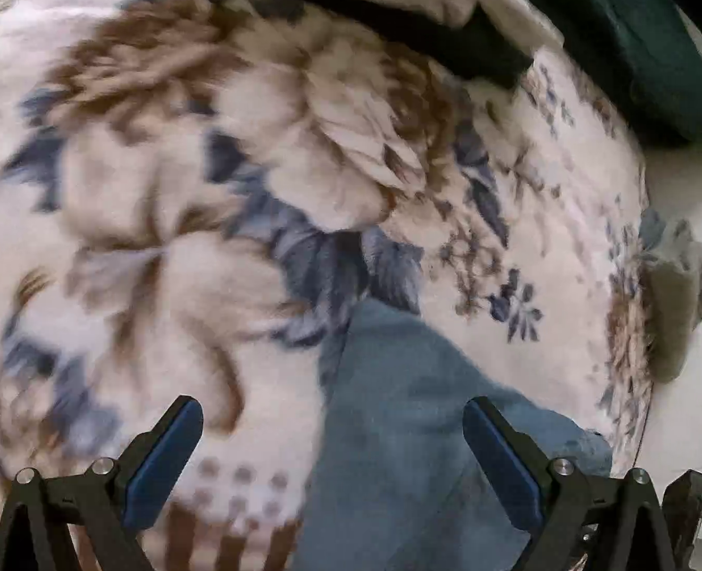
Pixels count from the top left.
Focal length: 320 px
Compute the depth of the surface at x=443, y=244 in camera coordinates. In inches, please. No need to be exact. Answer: It's about 9in away.
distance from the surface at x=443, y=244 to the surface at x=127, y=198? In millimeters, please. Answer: That's roughly 199mm.
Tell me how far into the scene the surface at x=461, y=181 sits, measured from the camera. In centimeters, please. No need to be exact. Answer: The surface at x=461, y=181 sits about 23cm away.
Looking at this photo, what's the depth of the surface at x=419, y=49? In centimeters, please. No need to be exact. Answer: Maybe 23cm.
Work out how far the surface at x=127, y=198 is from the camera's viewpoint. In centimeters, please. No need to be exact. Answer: I'd estimate 14cm.
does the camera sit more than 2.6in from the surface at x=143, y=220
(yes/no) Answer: yes
